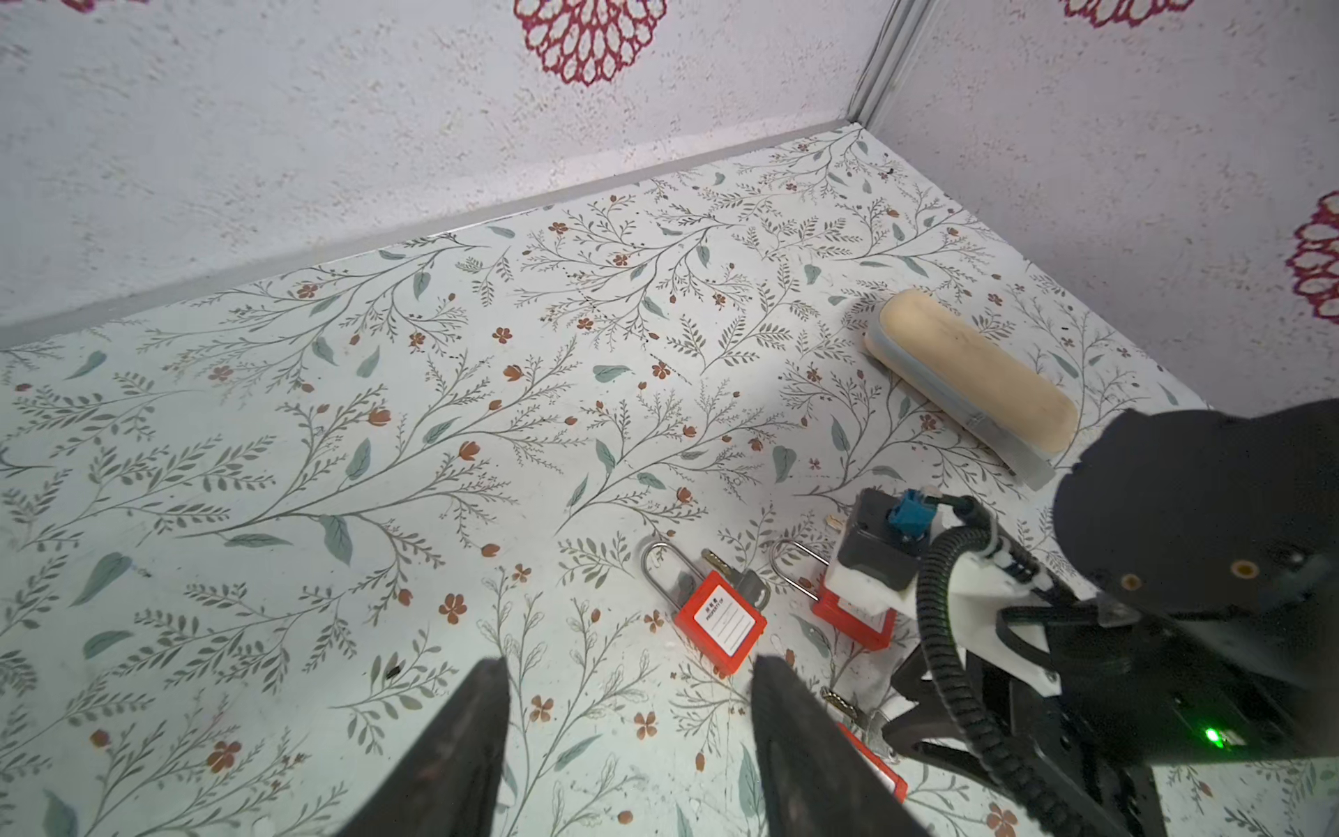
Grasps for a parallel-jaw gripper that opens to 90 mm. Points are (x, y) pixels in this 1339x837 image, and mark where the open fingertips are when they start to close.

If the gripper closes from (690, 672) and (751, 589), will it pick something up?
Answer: Yes

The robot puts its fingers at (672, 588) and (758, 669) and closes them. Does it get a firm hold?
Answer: Yes

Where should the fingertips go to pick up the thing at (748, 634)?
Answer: [[678, 585], [758, 665]]

